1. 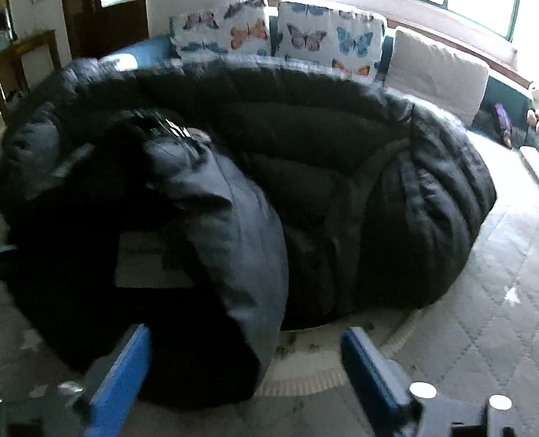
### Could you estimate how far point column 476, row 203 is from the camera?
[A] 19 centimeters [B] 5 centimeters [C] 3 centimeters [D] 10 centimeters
A

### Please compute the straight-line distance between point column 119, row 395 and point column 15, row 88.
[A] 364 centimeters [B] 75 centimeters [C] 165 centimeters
A

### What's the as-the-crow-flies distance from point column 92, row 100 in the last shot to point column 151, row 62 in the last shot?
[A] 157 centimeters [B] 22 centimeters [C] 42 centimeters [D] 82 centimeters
A

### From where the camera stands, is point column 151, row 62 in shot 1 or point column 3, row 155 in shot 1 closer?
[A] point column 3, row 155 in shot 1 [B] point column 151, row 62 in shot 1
A

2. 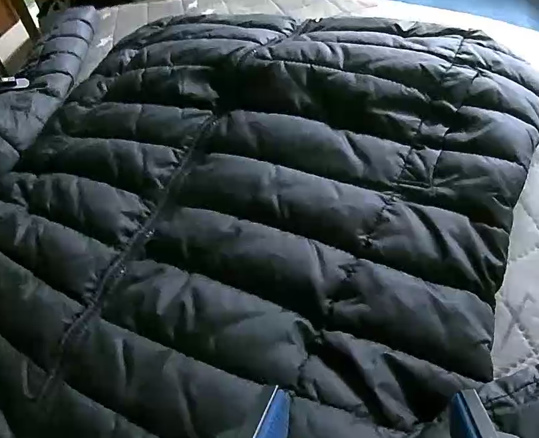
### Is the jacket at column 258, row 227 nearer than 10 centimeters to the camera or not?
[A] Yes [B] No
B

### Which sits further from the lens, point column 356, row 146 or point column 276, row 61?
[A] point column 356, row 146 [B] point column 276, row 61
B

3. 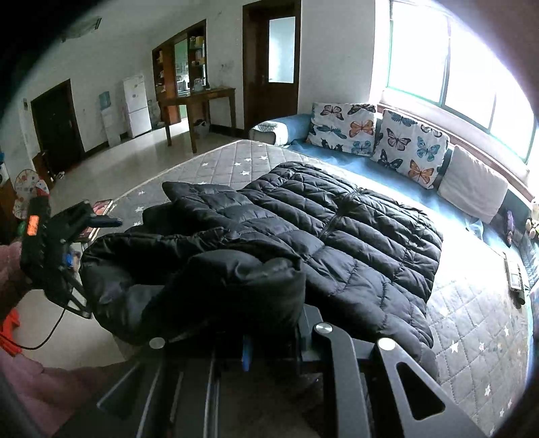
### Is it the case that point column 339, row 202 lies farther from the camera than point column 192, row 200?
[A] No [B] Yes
B

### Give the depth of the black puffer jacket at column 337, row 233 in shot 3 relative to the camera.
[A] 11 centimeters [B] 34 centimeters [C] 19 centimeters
B

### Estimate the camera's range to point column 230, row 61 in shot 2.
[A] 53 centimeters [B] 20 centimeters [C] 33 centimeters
C

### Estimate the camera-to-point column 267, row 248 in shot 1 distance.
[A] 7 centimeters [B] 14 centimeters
B

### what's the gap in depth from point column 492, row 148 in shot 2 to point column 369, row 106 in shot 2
4 centimeters.

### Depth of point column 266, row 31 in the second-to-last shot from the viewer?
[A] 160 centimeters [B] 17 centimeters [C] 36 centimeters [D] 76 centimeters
C

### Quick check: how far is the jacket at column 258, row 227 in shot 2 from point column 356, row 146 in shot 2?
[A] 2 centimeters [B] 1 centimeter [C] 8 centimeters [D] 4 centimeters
C

